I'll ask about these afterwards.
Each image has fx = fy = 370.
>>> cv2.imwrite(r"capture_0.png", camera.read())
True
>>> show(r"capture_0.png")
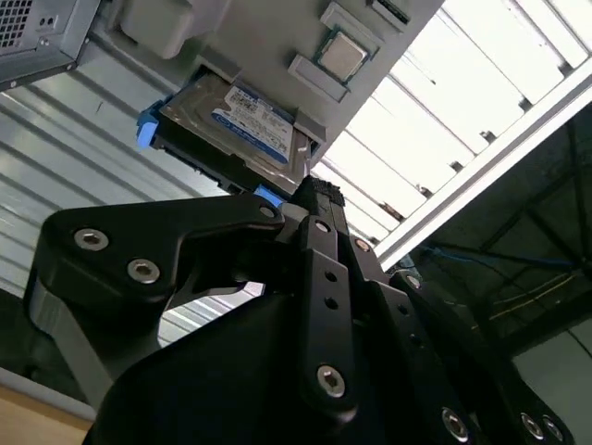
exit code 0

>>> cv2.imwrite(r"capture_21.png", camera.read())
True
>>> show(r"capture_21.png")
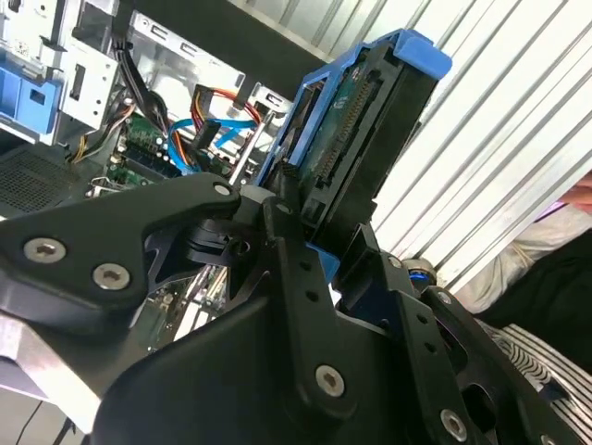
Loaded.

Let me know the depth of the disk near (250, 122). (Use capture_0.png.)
264 mm
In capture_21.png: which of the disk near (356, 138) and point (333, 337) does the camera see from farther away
the disk near (356, 138)
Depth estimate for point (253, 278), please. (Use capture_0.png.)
110 mm
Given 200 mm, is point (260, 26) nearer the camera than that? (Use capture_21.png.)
no
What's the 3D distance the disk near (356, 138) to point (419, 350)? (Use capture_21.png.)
71 mm
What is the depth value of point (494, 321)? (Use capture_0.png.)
1563 mm
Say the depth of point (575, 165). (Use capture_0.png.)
1193 mm
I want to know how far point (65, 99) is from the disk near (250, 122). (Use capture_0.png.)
217 mm
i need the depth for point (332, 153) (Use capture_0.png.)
373 mm
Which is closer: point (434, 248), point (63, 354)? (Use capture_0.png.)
point (63, 354)
